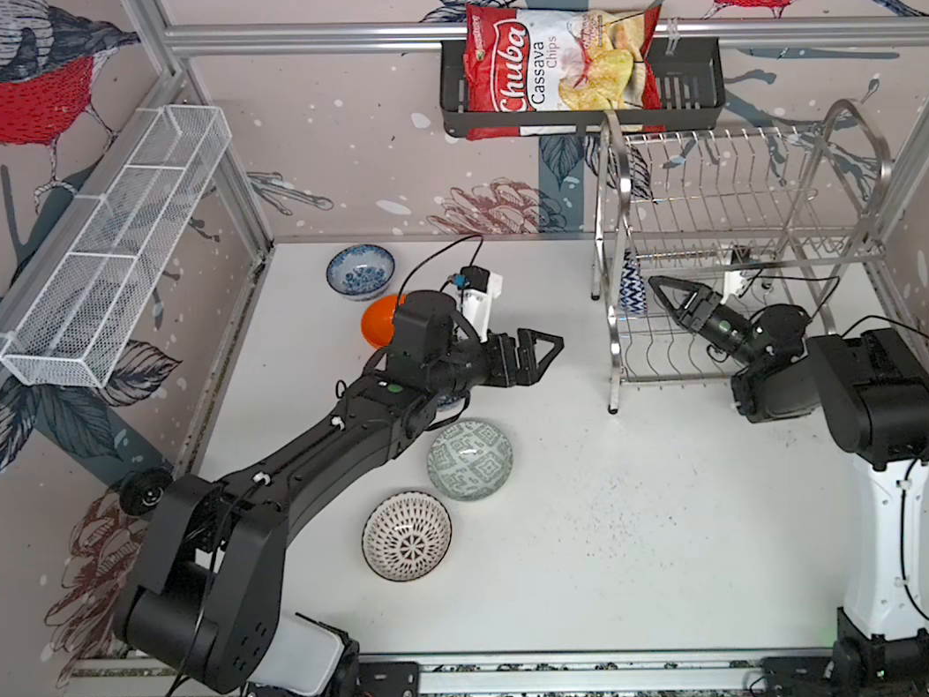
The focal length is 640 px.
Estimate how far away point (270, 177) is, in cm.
119.2
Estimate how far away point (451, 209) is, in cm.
125.5
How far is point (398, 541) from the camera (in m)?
0.853
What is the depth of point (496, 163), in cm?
117.7
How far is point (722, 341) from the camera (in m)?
0.914
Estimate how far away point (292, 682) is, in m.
0.589
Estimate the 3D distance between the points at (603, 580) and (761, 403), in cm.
31.1
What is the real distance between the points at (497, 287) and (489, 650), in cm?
44.2
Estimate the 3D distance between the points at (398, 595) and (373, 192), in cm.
71.6
